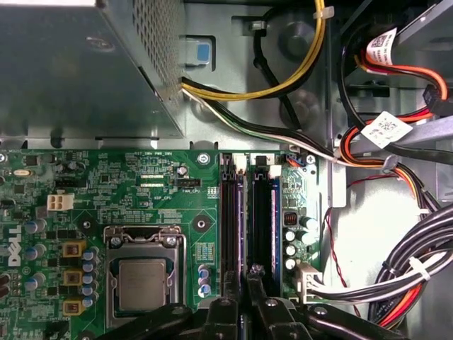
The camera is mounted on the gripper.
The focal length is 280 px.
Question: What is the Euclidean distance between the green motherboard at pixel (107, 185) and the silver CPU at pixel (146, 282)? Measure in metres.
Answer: approximately 0.069 m

